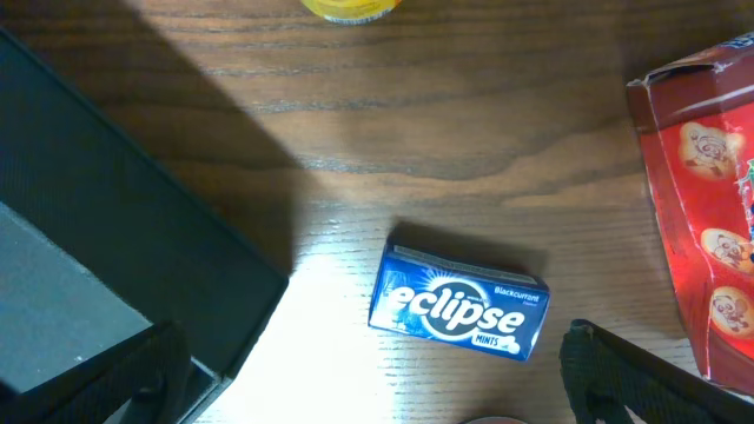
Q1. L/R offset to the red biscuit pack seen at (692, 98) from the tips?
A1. Right 114 millimeters

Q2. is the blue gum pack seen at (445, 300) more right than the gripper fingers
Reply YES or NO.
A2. YES

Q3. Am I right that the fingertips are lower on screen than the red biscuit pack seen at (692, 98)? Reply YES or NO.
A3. YES

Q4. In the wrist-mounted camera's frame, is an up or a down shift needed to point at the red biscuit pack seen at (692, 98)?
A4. Up

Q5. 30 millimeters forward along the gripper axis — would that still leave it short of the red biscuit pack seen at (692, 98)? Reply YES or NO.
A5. YES

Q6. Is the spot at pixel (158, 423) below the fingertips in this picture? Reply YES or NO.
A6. YES

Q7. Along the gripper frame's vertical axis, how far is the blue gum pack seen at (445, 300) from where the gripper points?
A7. Down 37 millimeters

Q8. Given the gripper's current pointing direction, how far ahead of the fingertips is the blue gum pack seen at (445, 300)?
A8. 67 millimeters

